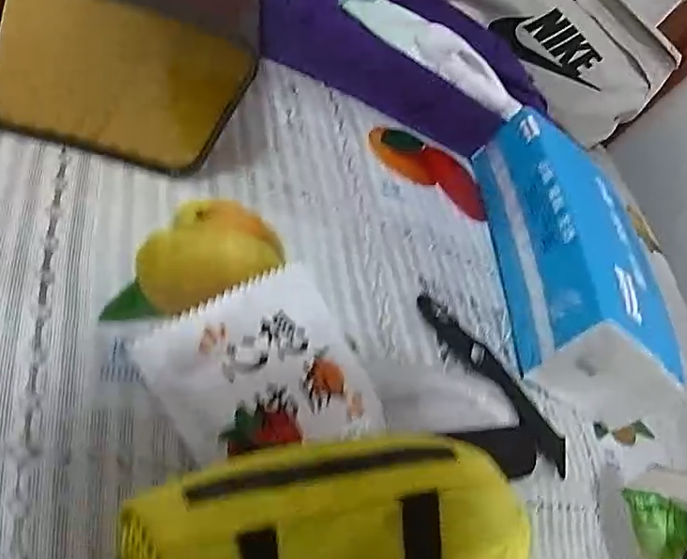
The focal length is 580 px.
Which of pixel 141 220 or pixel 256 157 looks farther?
pixel 256 157

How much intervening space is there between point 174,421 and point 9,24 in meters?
0.129

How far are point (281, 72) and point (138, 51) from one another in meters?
0.139

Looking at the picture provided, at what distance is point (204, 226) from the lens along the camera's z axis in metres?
0.193

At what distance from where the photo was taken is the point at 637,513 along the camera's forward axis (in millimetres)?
200

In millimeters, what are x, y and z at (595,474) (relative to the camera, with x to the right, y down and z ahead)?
(130, 85, 258)

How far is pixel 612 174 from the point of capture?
2.123 ft

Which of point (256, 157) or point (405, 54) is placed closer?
point (256, 157)

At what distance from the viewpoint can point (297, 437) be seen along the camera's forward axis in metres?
0.154

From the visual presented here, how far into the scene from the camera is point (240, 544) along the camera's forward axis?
107mm

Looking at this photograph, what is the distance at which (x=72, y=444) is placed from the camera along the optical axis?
4.86 inches

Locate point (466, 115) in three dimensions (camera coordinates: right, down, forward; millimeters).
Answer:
(77, -100, 332)

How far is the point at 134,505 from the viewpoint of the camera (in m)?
0.107

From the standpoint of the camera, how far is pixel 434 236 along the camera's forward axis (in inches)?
10.96

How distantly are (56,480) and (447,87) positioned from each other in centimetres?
28.6

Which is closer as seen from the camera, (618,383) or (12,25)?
(12,25)

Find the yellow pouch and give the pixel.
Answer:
(358, 534)

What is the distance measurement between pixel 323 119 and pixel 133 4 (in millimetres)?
143
